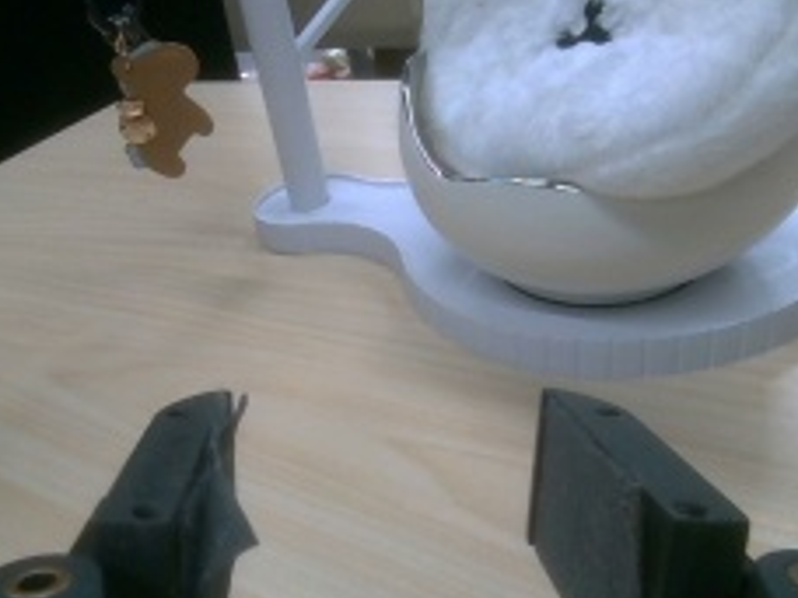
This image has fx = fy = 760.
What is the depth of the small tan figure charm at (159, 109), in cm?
31.2
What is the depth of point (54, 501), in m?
0.261
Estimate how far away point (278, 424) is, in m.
0.269
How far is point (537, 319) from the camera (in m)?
0.261
